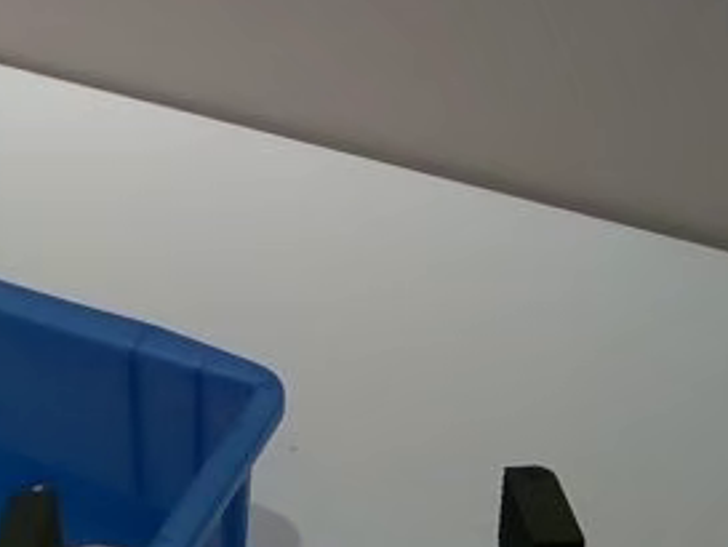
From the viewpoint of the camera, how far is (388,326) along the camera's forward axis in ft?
1.52

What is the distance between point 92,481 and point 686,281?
289 millimetres

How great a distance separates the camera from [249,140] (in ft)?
1.90

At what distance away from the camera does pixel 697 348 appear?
46.6 cm

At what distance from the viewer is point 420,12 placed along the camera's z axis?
52.6 centimetres

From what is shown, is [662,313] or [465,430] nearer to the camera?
[465,430]

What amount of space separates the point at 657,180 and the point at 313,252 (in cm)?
17.2

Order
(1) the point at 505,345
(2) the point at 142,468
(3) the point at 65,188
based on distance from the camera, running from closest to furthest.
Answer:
1. (2) the point at 142,468
2. (1) the point at 505,345
3. (3) the point at 65,188

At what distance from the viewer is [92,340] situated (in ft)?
1.09

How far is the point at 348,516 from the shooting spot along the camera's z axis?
14.84 inches

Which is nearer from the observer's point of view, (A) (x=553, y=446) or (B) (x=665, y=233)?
(A) (x=553, y=446)

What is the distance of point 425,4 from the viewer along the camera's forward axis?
0.52 meters

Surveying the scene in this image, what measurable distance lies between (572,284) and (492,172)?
91mm

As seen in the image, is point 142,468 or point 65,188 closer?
point 142,468

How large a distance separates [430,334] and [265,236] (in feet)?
0.33

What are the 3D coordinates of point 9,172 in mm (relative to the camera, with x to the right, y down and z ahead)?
(-188, -54, 538)

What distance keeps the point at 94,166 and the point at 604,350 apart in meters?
0.28

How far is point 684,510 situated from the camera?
0.39 meters

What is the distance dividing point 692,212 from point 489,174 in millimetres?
101

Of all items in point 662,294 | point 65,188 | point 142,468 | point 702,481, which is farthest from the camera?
point 65,188

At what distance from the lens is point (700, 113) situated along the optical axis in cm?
50.3

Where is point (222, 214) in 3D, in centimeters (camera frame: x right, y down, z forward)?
(-7.1, -2.9, 52.1)

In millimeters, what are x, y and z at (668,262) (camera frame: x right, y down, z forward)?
(142, -5, 514)
